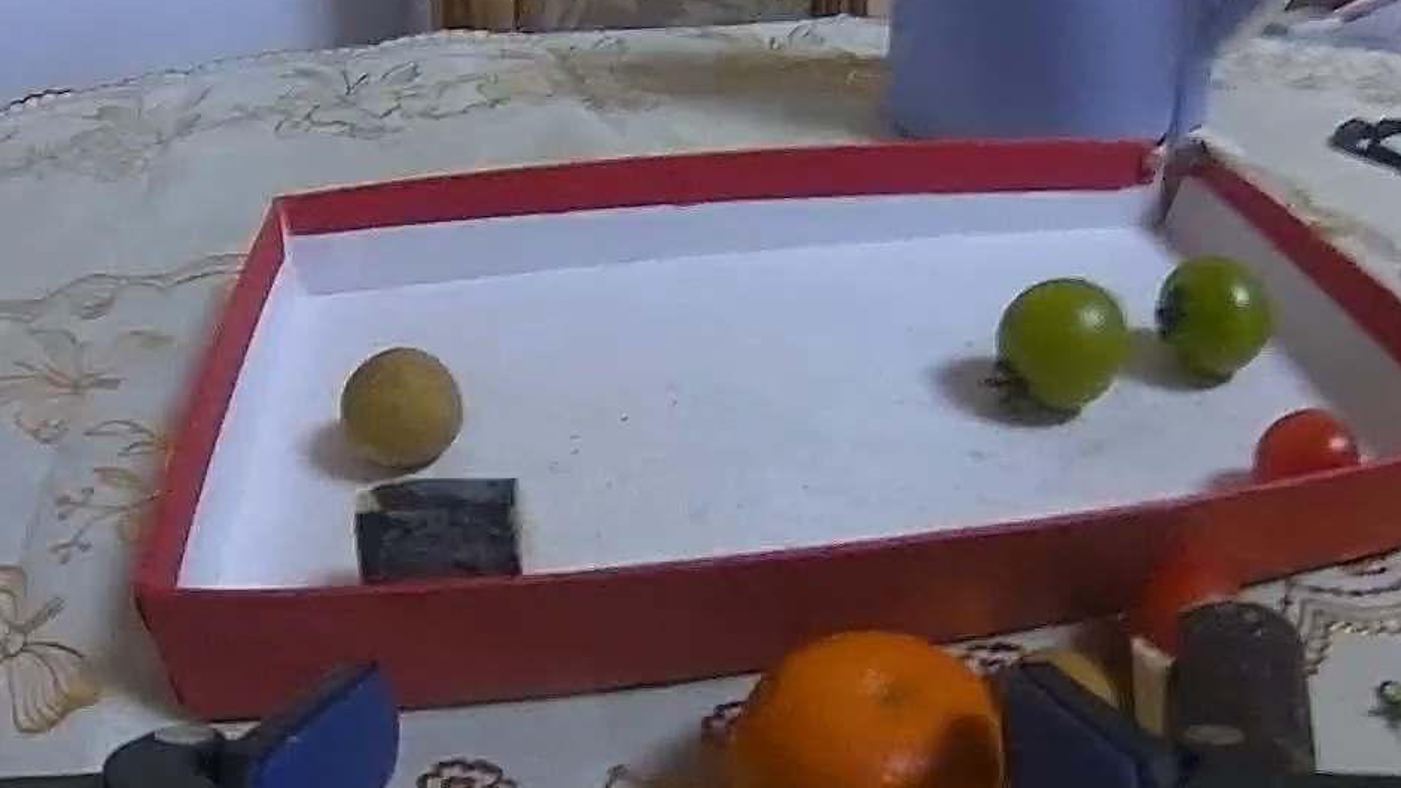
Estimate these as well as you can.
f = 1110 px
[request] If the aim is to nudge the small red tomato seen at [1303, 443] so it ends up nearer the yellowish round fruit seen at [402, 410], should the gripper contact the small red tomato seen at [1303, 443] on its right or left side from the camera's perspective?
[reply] right
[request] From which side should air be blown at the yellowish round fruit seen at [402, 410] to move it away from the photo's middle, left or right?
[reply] right
